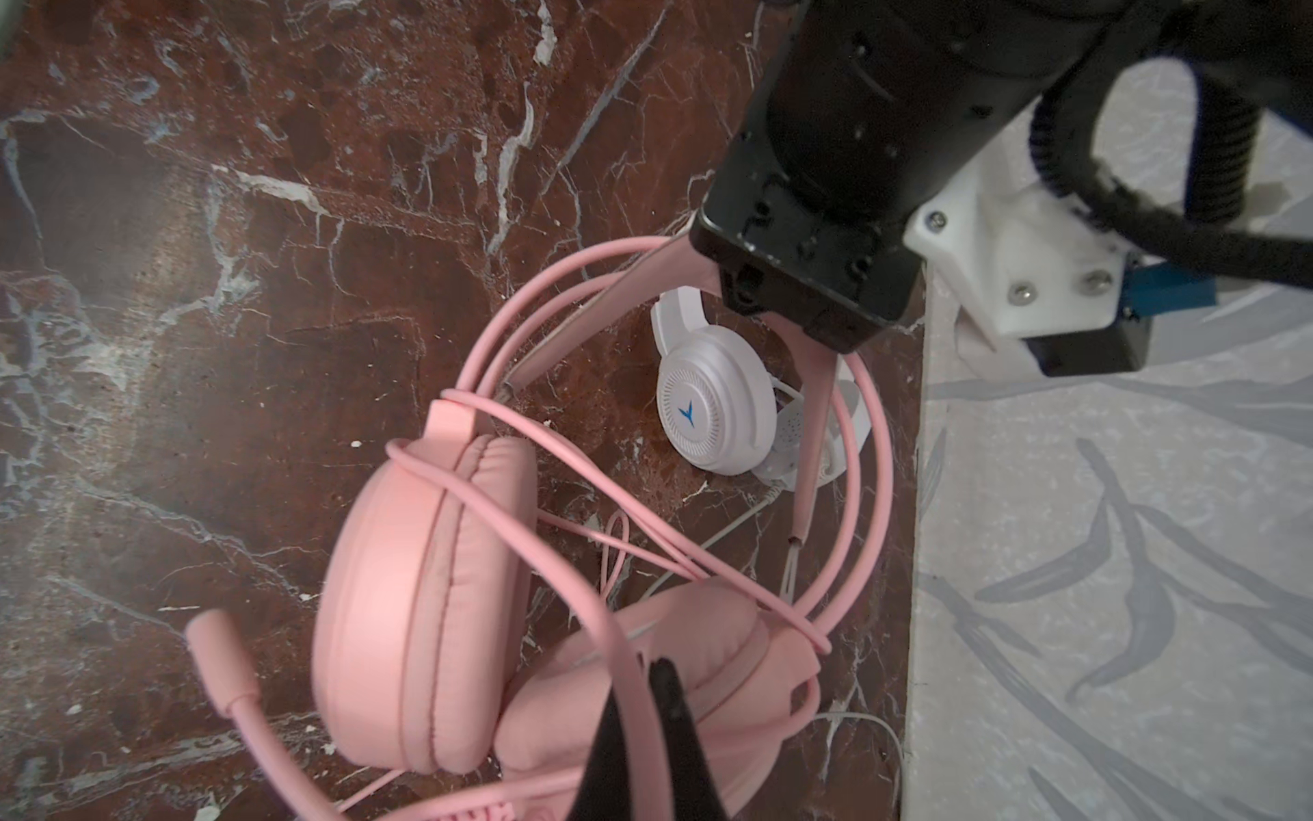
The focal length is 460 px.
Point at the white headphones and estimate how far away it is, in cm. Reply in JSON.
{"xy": [727, 425], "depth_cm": 28.9}
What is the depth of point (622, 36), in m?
0.377
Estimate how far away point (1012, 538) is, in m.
0.457
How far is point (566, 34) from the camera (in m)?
0.354
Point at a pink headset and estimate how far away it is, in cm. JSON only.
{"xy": [421, 694], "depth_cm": 12.1}
